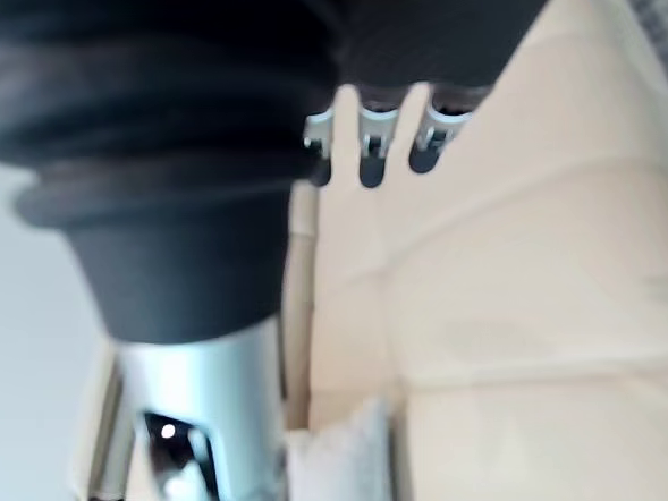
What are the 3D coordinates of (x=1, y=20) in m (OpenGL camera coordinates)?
(-0.036, 0.025, -0.035)

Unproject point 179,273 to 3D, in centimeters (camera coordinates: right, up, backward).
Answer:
(-2.3, -0.3, -4.9)

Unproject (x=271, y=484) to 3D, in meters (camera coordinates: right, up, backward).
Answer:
(-0.012, -0.045, -0.064)

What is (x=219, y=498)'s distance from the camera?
60 mm

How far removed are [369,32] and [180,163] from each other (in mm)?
47

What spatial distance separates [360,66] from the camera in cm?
7.6

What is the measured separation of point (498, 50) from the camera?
3.16 inches

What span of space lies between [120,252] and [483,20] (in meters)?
0.080

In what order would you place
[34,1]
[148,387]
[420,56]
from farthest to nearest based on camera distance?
1. [420,56]
2. [148,387]
3. [34,1]

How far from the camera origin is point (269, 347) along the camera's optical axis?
63 mm

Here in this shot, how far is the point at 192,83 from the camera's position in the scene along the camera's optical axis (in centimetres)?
4.1

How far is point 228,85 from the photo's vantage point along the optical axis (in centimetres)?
4.4

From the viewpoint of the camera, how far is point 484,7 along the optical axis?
0.067m

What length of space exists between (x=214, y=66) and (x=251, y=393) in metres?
0.052

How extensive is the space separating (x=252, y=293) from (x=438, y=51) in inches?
2.64

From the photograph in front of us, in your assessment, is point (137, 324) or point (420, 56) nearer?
point (137, 324)

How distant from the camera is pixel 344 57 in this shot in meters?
0.068

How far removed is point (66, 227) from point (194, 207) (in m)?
0.020

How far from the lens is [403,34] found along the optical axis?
0.071 m

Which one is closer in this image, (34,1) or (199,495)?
(34,1)

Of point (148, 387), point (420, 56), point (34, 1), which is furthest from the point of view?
point (420, 56)

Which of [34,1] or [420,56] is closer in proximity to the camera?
[34,1]
